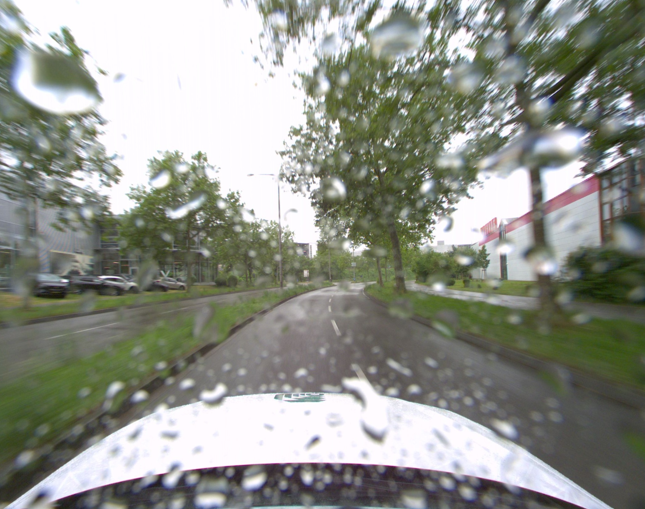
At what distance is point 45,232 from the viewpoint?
2833 cm

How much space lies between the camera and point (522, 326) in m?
7.50

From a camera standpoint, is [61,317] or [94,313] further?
[94,313]

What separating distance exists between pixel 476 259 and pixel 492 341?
4969 centimetres

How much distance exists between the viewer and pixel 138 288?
1109 inches

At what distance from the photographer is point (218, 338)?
22.6ft

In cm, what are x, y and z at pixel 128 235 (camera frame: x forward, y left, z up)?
(2413, 1616, 159)

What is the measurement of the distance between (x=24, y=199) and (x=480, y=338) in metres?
17.7

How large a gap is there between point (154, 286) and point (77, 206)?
61.7ft

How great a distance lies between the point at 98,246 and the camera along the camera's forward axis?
3806 cm

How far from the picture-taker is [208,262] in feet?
161

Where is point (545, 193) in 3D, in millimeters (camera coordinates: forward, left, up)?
(7968, -5257, 1405)

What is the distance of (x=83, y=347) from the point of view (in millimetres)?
4499

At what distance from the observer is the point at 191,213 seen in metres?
27.4

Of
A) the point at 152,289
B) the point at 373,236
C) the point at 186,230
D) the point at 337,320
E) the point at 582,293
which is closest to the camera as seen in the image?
the point at 337,320

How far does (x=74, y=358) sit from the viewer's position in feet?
14.2

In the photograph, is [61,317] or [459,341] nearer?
[459,341]

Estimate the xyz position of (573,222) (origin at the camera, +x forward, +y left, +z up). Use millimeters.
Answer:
(31753, -23573, 2822)

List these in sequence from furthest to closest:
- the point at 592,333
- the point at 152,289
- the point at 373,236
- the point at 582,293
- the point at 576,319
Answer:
the point at 373,236 → the point at 152,289 → the point at 582,293 → the point at 576,319 → the point at 592,333

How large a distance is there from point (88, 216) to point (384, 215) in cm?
1884

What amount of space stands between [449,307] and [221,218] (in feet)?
64.2

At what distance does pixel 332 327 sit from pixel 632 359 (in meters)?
6.28

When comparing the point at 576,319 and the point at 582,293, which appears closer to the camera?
the point at 576,319
